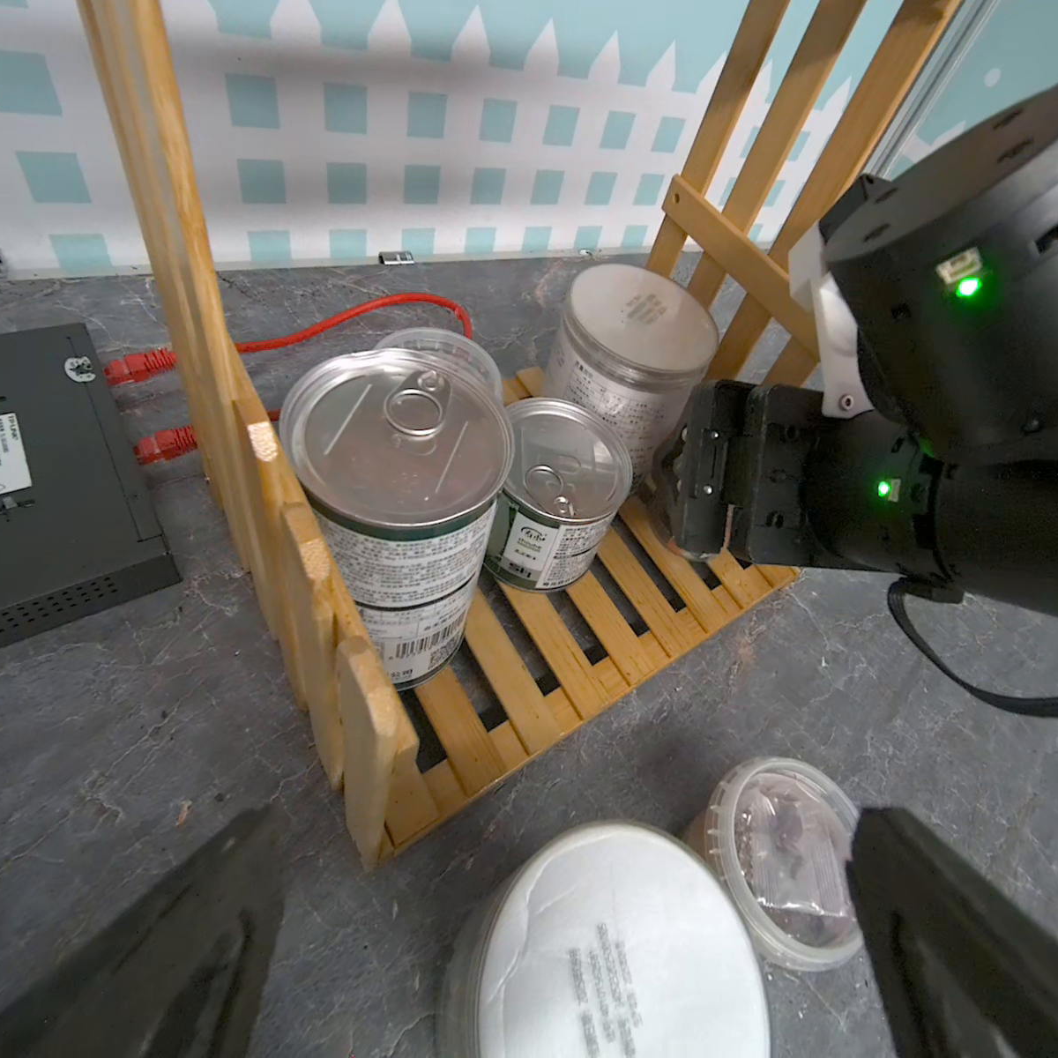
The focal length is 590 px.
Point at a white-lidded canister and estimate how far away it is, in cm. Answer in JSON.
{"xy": [637, 336], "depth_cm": 30.7}
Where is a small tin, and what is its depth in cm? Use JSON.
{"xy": [567, 479], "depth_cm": 28.6}
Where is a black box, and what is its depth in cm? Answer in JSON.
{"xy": [3, 519], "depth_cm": 25.6}
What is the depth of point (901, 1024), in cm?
7.9
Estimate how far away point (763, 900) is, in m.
0.22
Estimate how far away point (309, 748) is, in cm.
26.1
